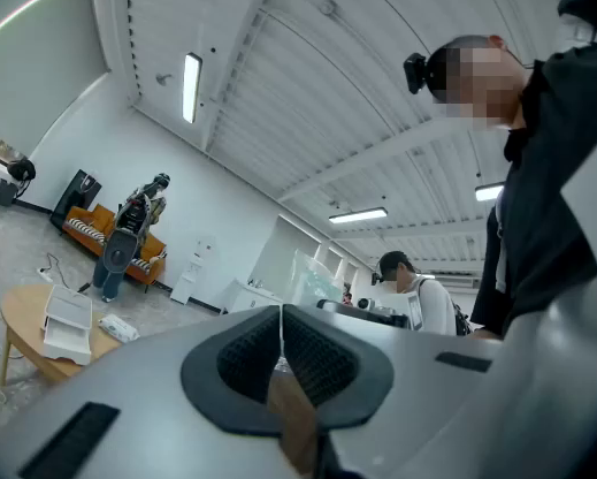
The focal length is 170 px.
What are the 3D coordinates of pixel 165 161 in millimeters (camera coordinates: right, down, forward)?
(-2653, -1529, 2681)

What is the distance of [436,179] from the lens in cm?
181.5

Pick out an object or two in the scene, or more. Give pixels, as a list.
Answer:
- box [66, 316]

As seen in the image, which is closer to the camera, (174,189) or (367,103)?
(367,103)

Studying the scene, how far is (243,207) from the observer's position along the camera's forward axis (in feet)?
11.95

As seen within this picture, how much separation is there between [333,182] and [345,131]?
93.4cm

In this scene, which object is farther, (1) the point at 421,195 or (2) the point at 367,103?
(1) the point at 421,195

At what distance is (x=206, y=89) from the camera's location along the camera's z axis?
66.72 inches

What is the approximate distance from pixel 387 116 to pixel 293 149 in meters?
1.33

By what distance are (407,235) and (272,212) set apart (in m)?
2.92

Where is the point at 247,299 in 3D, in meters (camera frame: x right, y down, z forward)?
(-0.941, 1.157, 3.128)

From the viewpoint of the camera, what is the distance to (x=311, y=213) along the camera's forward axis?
12.425 ft

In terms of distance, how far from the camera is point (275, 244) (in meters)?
4.10

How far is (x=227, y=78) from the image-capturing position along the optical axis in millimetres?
1421

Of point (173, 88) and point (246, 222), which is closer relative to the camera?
point (173, 88)

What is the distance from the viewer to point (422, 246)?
3.23m

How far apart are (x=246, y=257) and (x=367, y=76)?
3.58 metres

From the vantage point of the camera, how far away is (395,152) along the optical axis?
5.456ft
